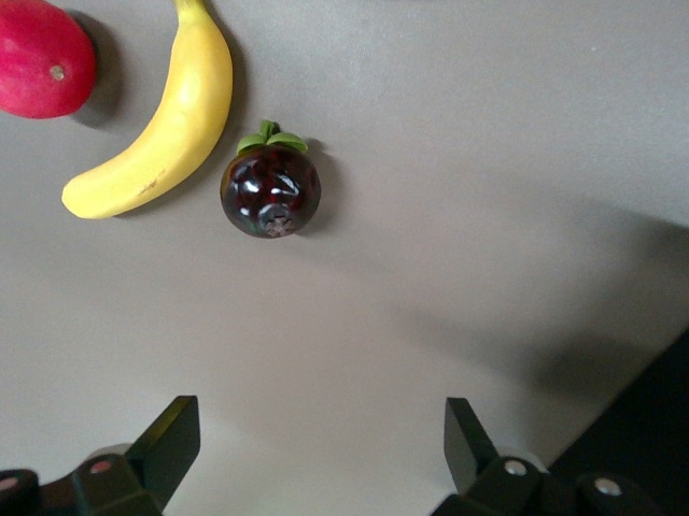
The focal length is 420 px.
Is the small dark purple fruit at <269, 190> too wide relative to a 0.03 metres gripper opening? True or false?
true
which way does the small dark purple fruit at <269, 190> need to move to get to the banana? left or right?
left
